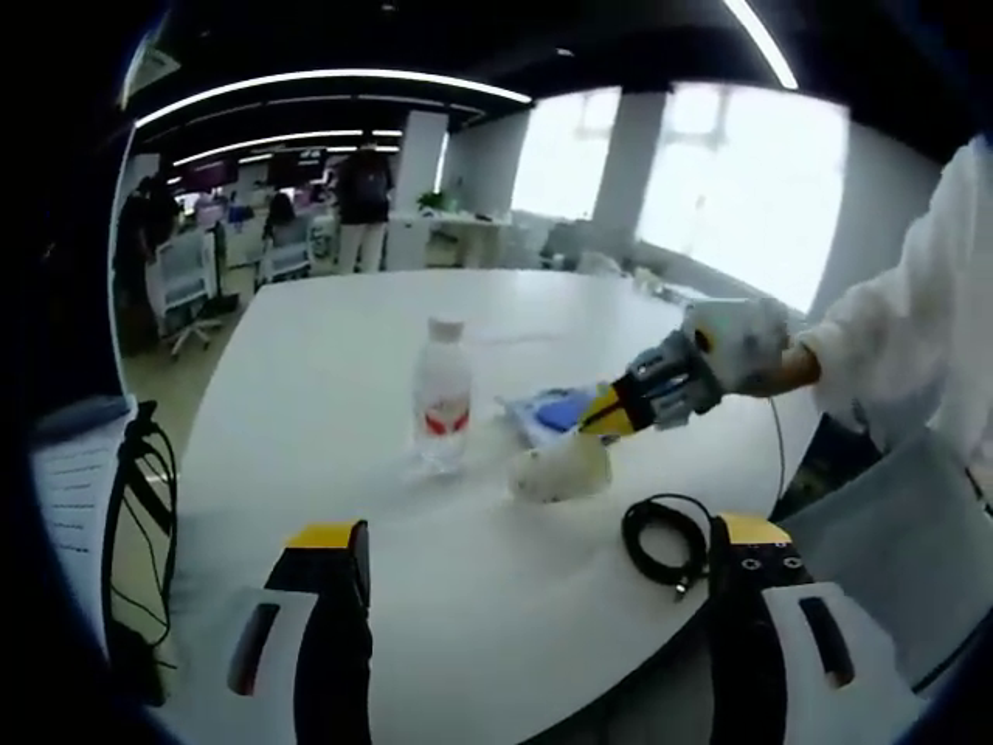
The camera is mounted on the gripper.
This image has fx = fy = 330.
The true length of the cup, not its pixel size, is 3.9 inches.
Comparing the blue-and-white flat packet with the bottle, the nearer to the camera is the bottle.
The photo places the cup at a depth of 11.6 inches.
